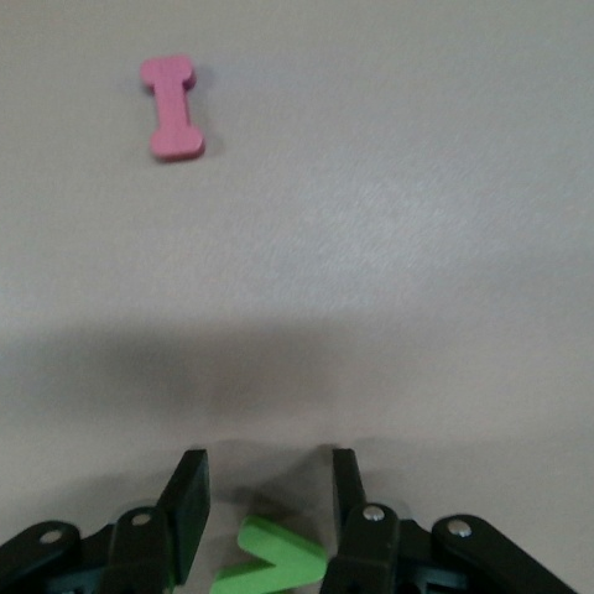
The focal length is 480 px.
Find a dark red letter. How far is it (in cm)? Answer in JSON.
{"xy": [173, 108], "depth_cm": 14.9}
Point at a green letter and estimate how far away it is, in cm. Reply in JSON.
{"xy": [272, 559], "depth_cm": 15.4}
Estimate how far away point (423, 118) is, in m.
0.157
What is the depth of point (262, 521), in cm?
15.7
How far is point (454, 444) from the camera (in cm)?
16.0
